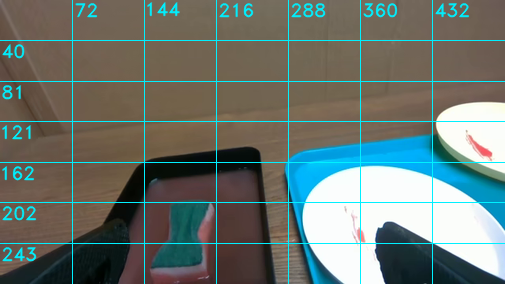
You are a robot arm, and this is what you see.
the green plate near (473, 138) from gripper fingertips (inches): 17.0
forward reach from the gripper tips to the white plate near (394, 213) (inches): 6.2
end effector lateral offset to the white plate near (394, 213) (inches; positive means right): 6.4
